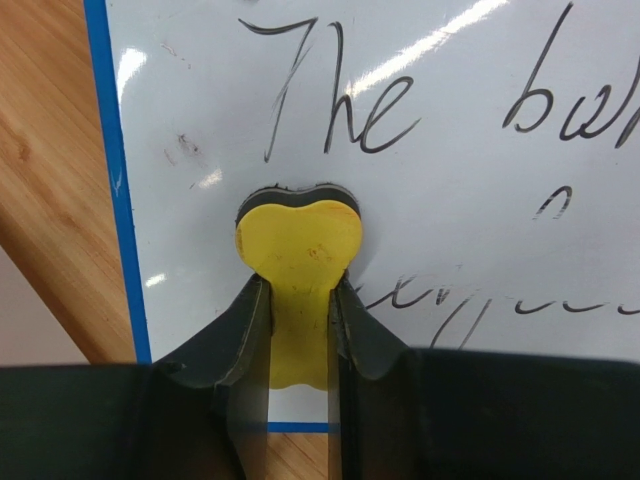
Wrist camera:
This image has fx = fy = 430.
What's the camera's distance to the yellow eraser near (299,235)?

127 millimeters

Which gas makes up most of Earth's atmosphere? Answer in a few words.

Nitrogen

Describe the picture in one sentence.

A dark gripper holds a yellow eraser with a dark pad against a blue-edged whiteboard with black handwriting, which lies on a wooden surface.

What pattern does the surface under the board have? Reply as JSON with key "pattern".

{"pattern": "wood grain"}

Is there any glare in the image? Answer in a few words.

Yes, bright reflections on the whiteboard.

